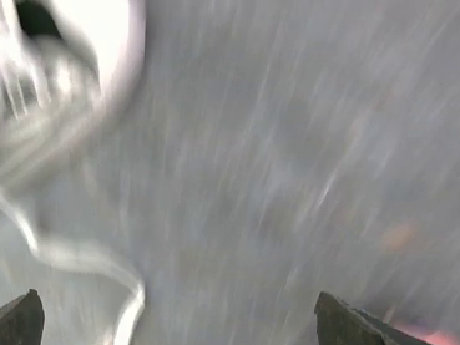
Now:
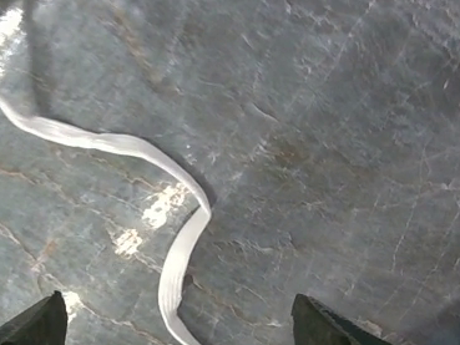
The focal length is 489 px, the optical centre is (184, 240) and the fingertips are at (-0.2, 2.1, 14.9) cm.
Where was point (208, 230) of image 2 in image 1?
[143, 310]
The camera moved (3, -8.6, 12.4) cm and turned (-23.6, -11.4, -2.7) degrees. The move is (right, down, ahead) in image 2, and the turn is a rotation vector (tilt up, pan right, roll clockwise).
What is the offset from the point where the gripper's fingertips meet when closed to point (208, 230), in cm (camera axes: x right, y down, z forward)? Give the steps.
In image 1: (143, 310)
Lens distortion: small
Corrected for the turn = (143, 310) rotated by (23.6, 11.4, 2.7) degrees = (244, 104)
Shift in y = 104 - 230 = -126 px
Pixels from centre = 104 - 240 = -136 px
Depth = (focal length * move down - pixels from centre * move ahead) / shift = (489 * (-8.6) - (-136) * 12.4) / (-126) = (-4205.4 - (-1686.4)) / (-126) = -2519 / (-126) = 20.0 cm
Right of the camera = (x - centre x) * depth / focal length = (208 - 184) * 20.0 / 489 = 1.0 cm
Down from the camera = (y - centre y) * depth / focal length = (230 - 240) * 20.0 / 489 = -0.4 cm
Offset = (right, down, depth) - fingertips = (1.0, -0.4, 20.0) - (-0.2, 2.1, 14.9) = (1.2, -2.5, 5.1) cm
Would closing now pinch that exact spot? no
